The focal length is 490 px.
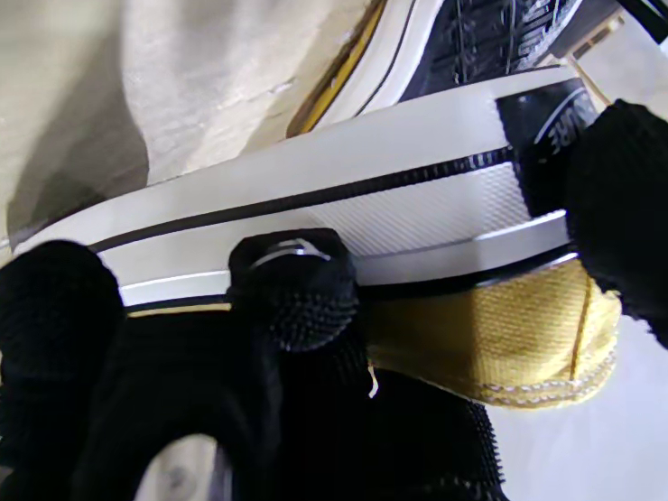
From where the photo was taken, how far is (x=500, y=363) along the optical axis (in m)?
0.109

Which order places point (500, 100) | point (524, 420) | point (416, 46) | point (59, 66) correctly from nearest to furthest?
point (500, 100) < point (59, 66) < point (416, 46) < point (524, 420)

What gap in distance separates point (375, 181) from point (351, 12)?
0.588 ft

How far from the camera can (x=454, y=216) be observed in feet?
0.330

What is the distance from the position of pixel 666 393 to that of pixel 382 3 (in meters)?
0.708

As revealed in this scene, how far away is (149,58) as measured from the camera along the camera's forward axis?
0.158 metres

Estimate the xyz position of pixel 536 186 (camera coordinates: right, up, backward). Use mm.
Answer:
(38, 12, -96)

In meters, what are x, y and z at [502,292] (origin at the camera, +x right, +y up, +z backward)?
(0.034, -0.009, -0.104)

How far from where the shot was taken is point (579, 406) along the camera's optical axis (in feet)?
2.176

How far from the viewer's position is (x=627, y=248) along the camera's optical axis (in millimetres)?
73

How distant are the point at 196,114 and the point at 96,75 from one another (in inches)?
2.84

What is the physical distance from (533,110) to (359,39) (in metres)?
0.212

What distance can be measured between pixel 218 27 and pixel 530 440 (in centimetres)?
60.9

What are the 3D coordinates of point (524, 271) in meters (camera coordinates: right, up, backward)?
(0.038, -0.004, -0.102)

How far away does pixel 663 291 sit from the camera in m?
0.068

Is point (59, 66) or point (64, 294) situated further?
point (59, 66)

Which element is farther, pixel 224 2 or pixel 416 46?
pixel 416 46

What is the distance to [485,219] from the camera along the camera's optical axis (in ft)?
0.326

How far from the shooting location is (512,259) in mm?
101

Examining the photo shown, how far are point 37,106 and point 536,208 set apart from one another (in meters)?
0.136

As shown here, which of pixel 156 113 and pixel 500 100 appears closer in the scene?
pixel 500 100

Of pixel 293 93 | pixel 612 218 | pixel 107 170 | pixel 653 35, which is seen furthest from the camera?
pixel 653 35

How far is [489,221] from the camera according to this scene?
99 mm
